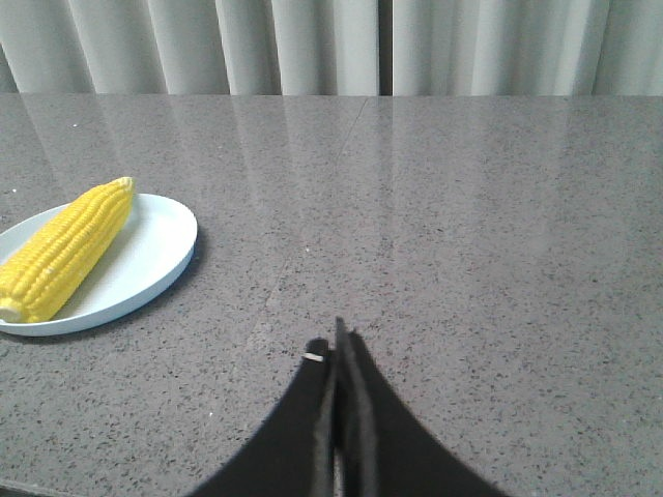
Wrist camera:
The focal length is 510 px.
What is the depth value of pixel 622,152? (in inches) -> 21.7 inches.
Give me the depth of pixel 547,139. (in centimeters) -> 59.4 centimeters.
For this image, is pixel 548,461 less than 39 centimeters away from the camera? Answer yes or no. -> Yes.
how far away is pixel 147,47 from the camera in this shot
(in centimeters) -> 82.9 centimeters.
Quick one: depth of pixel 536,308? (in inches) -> 14.1 inches.
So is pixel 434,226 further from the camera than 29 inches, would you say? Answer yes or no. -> No.
